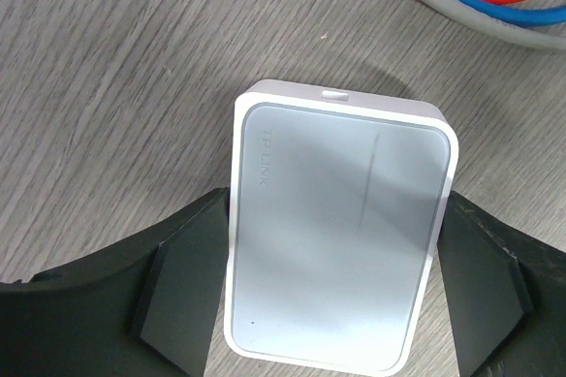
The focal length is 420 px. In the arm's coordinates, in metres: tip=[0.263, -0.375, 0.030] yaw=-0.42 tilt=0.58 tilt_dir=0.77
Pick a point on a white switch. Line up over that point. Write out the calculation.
White switch: pixel (339, 222)
Where the gripper would land: (329, 196)
Gap right in the image ≈ 0.001 m
Gap up in the image ≈ -0.003 m
Image right, in the arm's axes = (cos(yaw), sin(yaw)) = (cos(-0.42), sin(-0.42)) = (0.913, -0.408)
Image up, in the arm's axes = (-sin(yaw), cos(yaw)) = (0.408, 0.913)
Move = gap right × image right + gap up × image up = 0.001 × (0.913, -0.408) + (-0.003) × (0.408, 0.913) = (0.000, -0.003) m
Target = tip + move = (0.263, -0.375) + (0.000, -0.003) = (0.263, -0.378) m
Distance to move = √(0.000² + (-0.003)²) = 0.003 m
Lined up before moving (within 0.02 m)? 0.003 < 0.02, so yes
